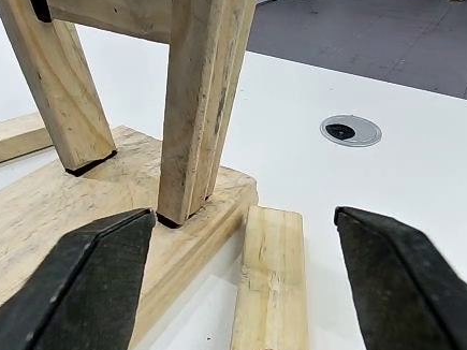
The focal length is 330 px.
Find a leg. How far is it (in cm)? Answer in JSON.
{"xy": [48, 48], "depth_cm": 19.1}
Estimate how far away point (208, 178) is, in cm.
19.0
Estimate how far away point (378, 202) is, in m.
0.247
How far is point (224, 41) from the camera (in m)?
0.128
